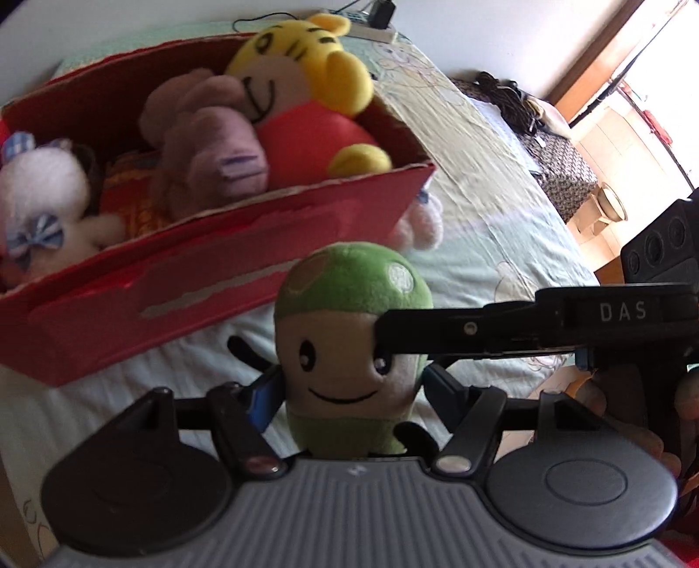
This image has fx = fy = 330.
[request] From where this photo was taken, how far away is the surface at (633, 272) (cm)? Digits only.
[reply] 15.1
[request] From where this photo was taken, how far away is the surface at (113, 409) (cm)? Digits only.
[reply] 16.8
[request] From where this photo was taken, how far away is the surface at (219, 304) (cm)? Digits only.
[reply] 19.7
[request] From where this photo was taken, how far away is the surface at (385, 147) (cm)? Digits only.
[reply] 20.3
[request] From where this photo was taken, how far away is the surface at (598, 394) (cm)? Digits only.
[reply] 12.0
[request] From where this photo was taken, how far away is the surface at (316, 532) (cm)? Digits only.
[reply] 4.3
